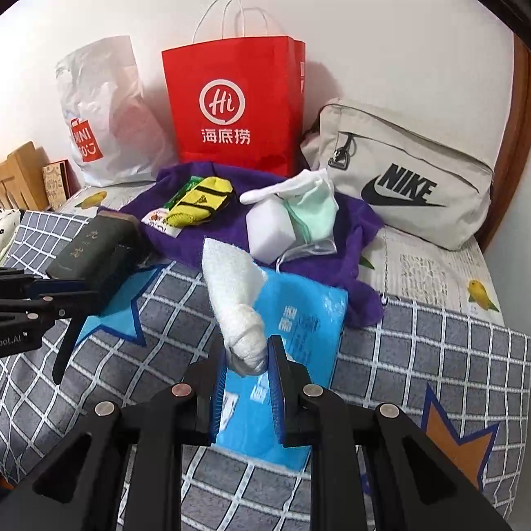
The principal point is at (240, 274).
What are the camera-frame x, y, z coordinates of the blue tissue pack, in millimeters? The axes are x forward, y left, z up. 196, -40, -25
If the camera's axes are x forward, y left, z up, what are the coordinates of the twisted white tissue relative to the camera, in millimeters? 135, 7, -1
